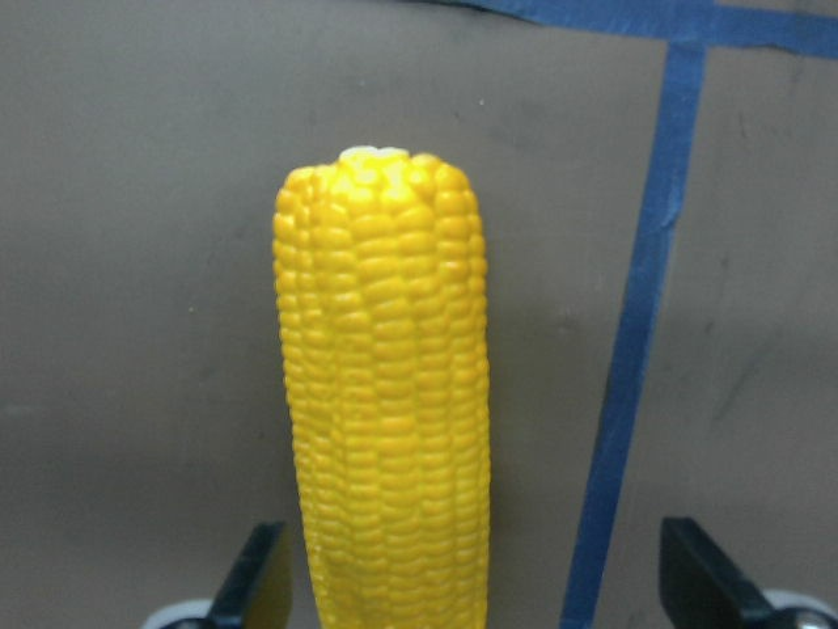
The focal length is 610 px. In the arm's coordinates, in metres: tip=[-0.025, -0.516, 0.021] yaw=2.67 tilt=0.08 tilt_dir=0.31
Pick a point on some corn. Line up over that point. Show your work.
Corn: pixel (380, 248)
Where the gripper would land: (469, 534)
Offset right in the image ~ -0.019 m
Offset up in the image ~ 0.077 m
Image right, in the arm's axes = (cos(yaw), sin(yaw)) = (cos(2.67), sin(2.67)) = (-0.891, 0.454)
Image up, in the arm's axes = (-sin(yaw), cos(yaw)) = (-0.454, -0.891)
Move = offset right * image right + offset up * image up = -0.019 * (-0.891, 0.454) + 0.077 * (-0.454, -0.891) = (-0.018, -0.077) m
Target = tip + move = (-0.025, -0.516) + (-0.018, -0.077) = (-0.043, -0.593) m
Length of the move = sqrt((-0.018)**2 + (-0.077)**2) = 0.079 m
Already lined up (within 0.02 m)? 0.079 >= 0.02, so no
